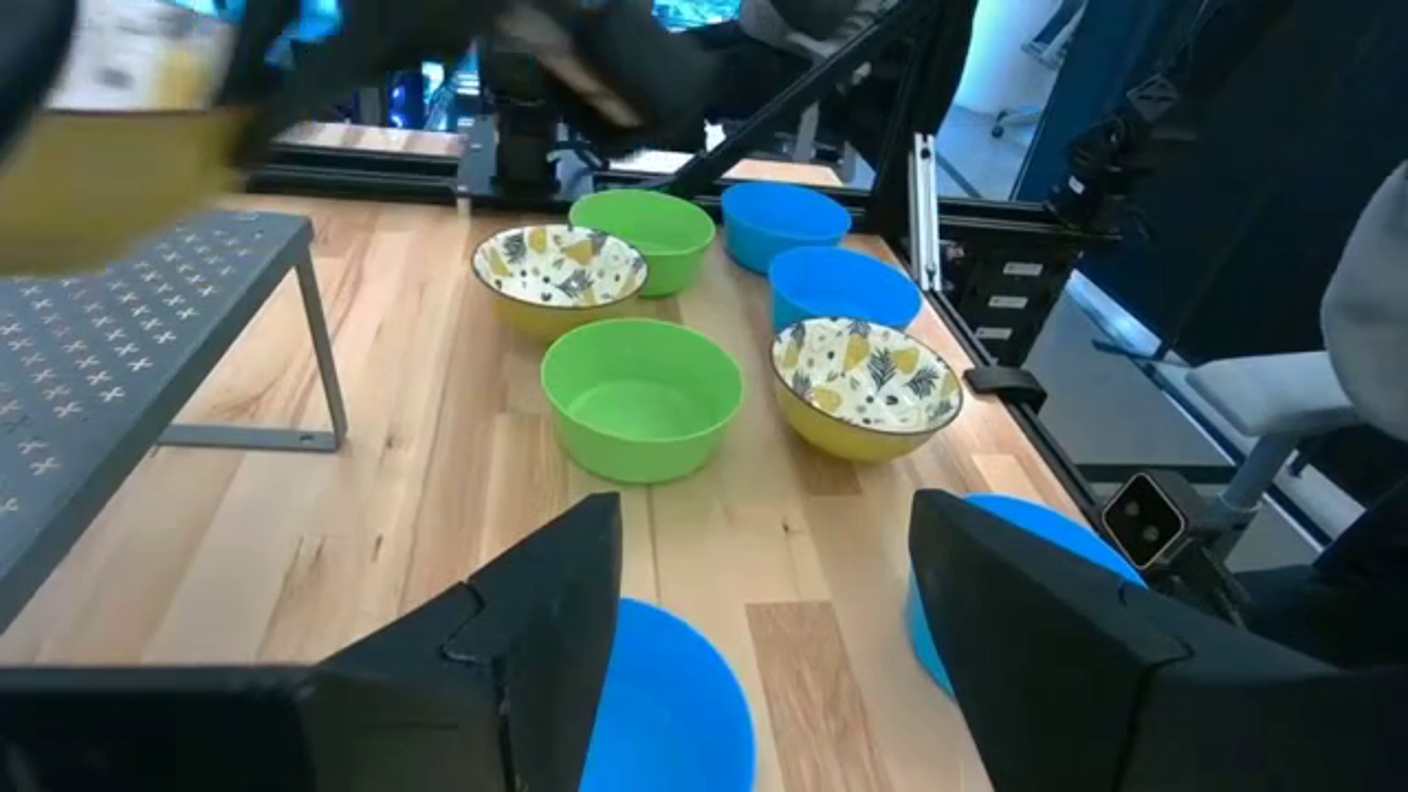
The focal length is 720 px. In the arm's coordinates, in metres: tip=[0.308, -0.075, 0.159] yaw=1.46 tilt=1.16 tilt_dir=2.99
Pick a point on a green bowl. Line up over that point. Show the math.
Green bowl: pixel (643, 381)
Going straight down, the gripper lands: below the picture
Error right in the picture ≈ -0.034 m
Error up in the picture ≈ 0.290 m
Picture right, in the arm's axes = (cos(yaw), sin(yaw)) = (cos(1.46), sin(1.46)) = (0.111, 0.994)
Picture up, in the arm's axes = (-sin(yaw), cos(yaw)) = (-0.994, 0.111)
Move = error right × picture right + error up × picture up = -0.034 × (0.111, 0.994) + 0.290 × (-0.994, 0.111) = (-0.292, -0.002) m
Target = tip + move = (0.308, -0.075) + (-0.292, -0.002) = (0.016, -0.077) m
Distance to move = √((-0.292)² + (-0.002)²) = 0.292 m
Lined up to begin with (within 0.02 m)? 0.292 ≥ 0.02, so no
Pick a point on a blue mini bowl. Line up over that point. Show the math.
Blue mini bowl: pixel (672, 733)
Going straight down, the gripper lands: below the picture
Error right in the picture ≈ -0.007 m
Error up in the picture ≈ 0.057 m
Picture right, in the arm's axes = (cos(yaw), sin(yaw)) = (cos(1.46), sin(1.46)) = (0.111, 0.994)
Picture up, in the arm's axes = (-sin(yaw), cos(yaw)) = (-0.994, 0.111)
Move = error right × picture right + error up × picture up = -0.007 × (0.111, 0.994) + 0.057 × (-0.994, 0.111) = (-0.057, -0.001) m
Target = tip + move = (0.308, -0.075) + (-0.057, -0.001) = (0.251, -0.076) m
Distance to move = √((-0.057)² + (-0.001)²) = 0.057 m
Lined up to begin with (within 0.02 m)? 0.057 ≥ 0.02, so no
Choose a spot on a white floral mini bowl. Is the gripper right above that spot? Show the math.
White floral mini bowl: pixel (867, 388)
Going straight down, the gripper lands: below the picture
Error right in the picture ≈ 0.121 m
Error up in the picture ≈ 0.301 m
Picture right, in the arm's axes = (cos(yaw), sin(yaw)) = (cos(1.46), sin(1.46)) = (0.111, 0.994)
Picture up, in the arm's axes = (-sin(yaw), cos(yaw)) = (-0.994, 0.111)
Move = error right × picture right + error up × picture up = 0.121 × (0.111, 0.994) + 0.301 × (-0.994, 0.111) = (-0.286, 0.154) m
Target = tip + move = (0.308, -0.075) + (-0.286, 0.154) = (0.022, 0.079) m
Distance to move = √((-0.286)² + 0.154²) = 0.325 m
Lined up (within 0.02 m)? 0.325 ≥ 0.02, so no
